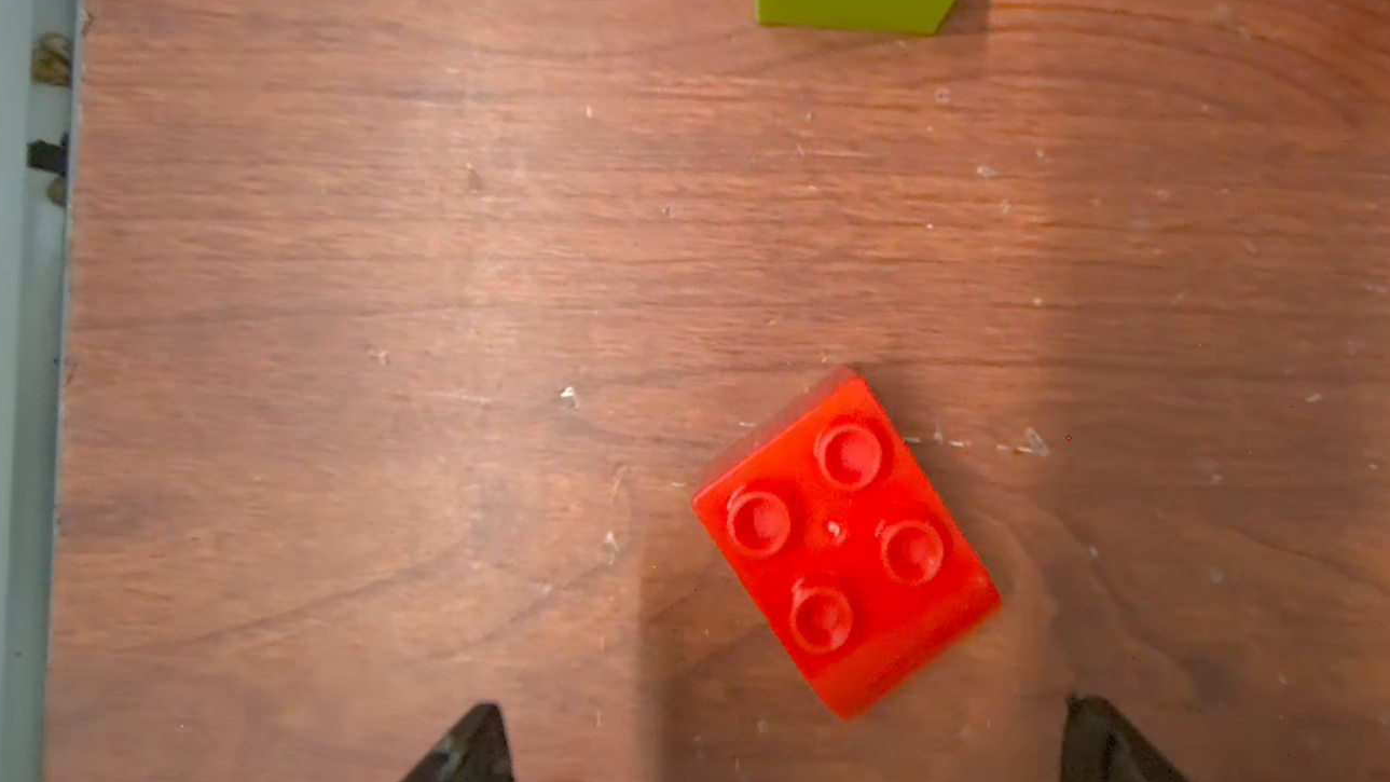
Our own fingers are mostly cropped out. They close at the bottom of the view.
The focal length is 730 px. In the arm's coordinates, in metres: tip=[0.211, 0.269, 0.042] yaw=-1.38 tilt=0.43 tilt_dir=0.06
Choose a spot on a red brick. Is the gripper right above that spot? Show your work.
Red brick: at (844, 543)
Where the gripper would land: (793, 687)
Offset right in the image ≈ 0.007 m
Offset up in the image ≈ 0.021 m
Image right, in the arm's axes = (cos(yaw), sin(yaw)) = (cos(-1.38), sin(-1.38)) = (0.190, -0.982)
Image up, in the arm's axes = (-sin(yaw), cos(yaw)) = (0.982, 0.190)
Move = offset right * image right + offset up * image up = 0.007 * (0.190, -0.982) + 0.021 * (0.982, 0.190) = (0.022, -0.003) m
Goal = tip + move = (0.211, 0.269) + (0.022, -0.003) = (0.233, 0.266) m
Length of the move = sqrt(0.022^2 + (-0.003)^2) = 0.022 m
Lined up (within 0.02 m)? 0.022 >= 0.02, so no
